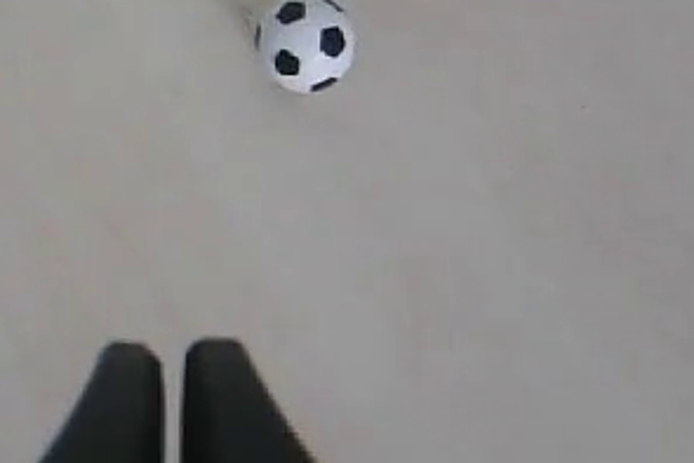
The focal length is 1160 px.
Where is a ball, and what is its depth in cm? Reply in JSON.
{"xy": [304, 34], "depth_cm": 39.7}
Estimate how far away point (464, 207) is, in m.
0.40
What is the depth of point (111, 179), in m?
0.42
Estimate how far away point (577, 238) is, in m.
0.39
